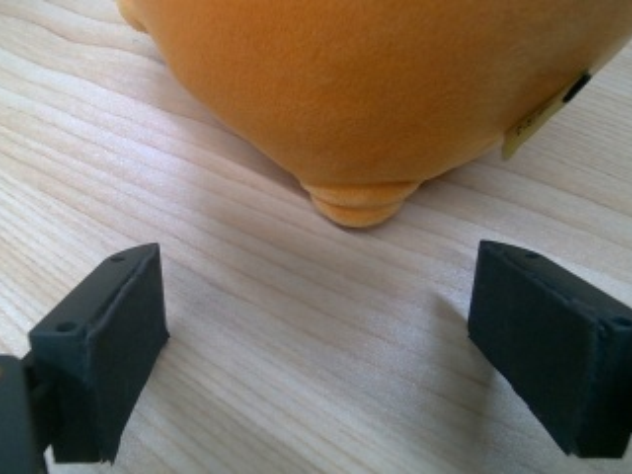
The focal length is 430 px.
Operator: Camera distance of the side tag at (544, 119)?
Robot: Depth: 0.076 meters.
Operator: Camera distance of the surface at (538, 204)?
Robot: Depth: 0.131 meters.
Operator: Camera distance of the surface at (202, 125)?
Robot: Depth: 0.139 meters.
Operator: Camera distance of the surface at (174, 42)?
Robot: Depth: 0.085 meters.
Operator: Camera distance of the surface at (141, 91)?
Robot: Depth: 0.146 meters.
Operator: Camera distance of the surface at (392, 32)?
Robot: Depth: 0.067 meters.
